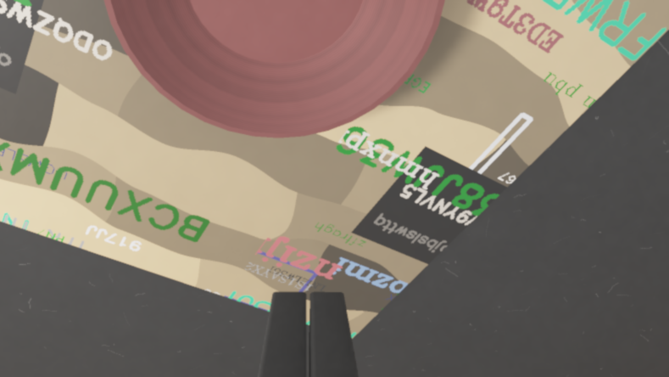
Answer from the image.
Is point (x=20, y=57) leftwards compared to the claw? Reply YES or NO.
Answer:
YES.
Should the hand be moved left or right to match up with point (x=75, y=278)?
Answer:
With respect to the fingers, point (x=75, y=278) is located on the left.
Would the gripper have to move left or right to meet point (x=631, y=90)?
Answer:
Aligning the TCP with point (x=631, y=90) requires a shift to the right.
